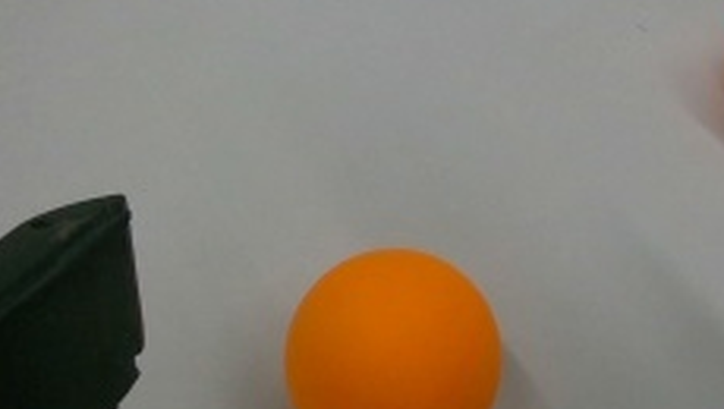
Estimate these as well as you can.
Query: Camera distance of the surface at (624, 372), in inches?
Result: Somewhere near 5.9 in.
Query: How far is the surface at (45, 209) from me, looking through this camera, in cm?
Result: The depth is 16.5 cm.
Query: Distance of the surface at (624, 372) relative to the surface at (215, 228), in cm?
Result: Looks like 9.9 cm.
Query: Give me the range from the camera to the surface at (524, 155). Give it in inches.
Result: About 7.1 in.
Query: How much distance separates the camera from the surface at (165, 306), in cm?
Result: It's roughly 15.4 cm from the lens.
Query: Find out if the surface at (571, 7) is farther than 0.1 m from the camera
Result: yes
